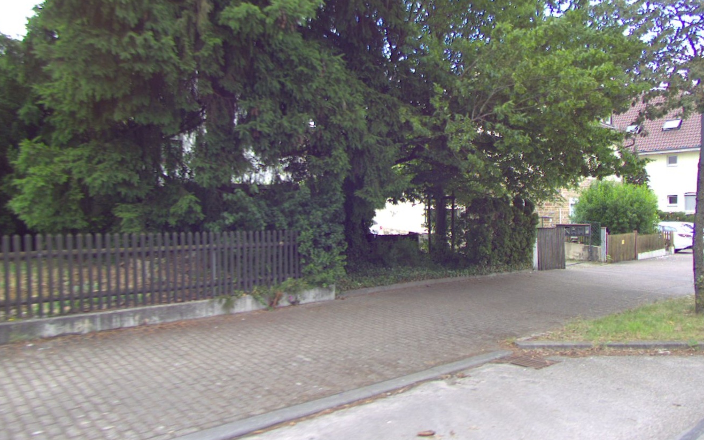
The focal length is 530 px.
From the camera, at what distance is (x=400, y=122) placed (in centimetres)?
938

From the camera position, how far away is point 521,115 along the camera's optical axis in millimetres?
8797

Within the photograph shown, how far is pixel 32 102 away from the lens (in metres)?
8.39

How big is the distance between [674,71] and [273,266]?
6.61 m

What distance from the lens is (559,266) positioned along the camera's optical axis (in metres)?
15.8

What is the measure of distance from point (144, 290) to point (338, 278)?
359 centimetres

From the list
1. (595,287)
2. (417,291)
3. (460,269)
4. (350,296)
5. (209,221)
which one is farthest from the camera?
(460,269)

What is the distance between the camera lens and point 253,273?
8072mm

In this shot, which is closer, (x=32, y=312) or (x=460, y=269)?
(x=32, y=312)

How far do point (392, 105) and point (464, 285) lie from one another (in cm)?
405

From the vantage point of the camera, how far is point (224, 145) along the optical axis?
783 centimetres

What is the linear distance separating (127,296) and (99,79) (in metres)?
2.64

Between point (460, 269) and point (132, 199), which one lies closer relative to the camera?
point (132, 199)

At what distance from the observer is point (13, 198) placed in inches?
282

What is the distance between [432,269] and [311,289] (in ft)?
14.1

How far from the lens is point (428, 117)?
10110 mm

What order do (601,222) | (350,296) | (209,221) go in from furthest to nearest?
(601,222)
(350,296)
(209,221)

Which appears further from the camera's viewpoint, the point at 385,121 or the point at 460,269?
the point at 460,269

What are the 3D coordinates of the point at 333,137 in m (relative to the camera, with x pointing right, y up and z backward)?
(-0.30, 1.26, -8.41)

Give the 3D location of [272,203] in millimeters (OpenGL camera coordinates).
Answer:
(-1344, 261, -8909)

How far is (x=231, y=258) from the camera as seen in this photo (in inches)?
330

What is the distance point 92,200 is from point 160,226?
151 centimetres

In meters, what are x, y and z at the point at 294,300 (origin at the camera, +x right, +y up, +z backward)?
(-0.91, -1.22, -8.36)
